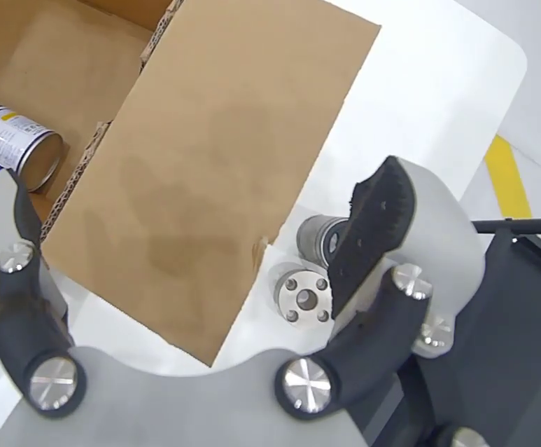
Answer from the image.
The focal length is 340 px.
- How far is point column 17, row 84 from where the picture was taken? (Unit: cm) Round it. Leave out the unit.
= 30
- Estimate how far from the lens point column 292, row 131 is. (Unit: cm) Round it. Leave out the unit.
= 20
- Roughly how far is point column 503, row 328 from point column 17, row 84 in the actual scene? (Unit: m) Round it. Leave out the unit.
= 0.83
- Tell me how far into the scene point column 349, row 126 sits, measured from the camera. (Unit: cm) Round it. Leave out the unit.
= 38
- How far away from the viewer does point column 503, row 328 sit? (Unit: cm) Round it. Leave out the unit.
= 67
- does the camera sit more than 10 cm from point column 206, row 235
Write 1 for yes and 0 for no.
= 1
